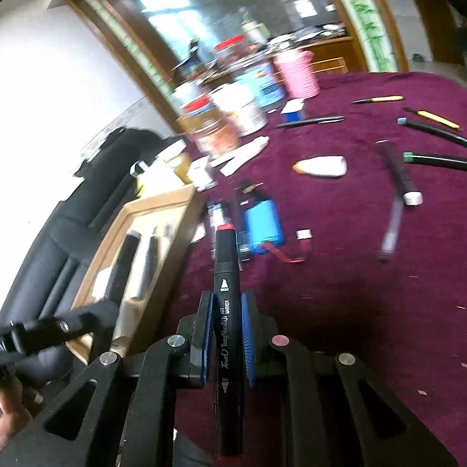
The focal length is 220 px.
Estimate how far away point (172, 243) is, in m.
0.28
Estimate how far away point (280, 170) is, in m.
0.33
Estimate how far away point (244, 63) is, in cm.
39.8
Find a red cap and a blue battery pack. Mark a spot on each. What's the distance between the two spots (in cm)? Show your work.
Red cap: pixel (203, 101), depth ≈ 36.0 cm
Blue battery pack: pixel (263, 226), depth ≈ 24.6 cm
Difference across the image ≈ 26.5 cm
Depth difference = 36.0 - 24.6 = 11.4 cm
Total distance = √(difference across the image² + depth difference²) = √(26.5² + 11.4²) = 28.8 cm
